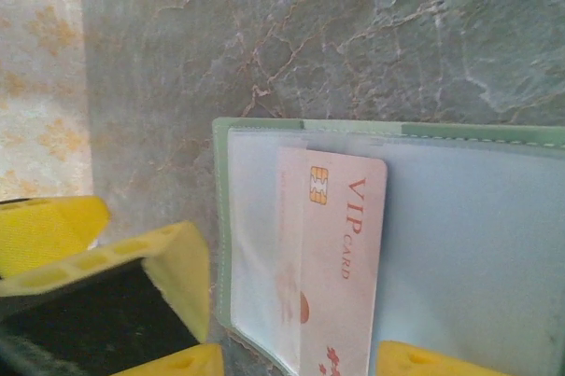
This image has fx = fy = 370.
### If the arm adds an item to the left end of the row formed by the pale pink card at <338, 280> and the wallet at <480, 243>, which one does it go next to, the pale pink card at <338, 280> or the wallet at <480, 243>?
The pale pink card.

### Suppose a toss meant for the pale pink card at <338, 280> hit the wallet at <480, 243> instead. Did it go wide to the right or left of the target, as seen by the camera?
Right.

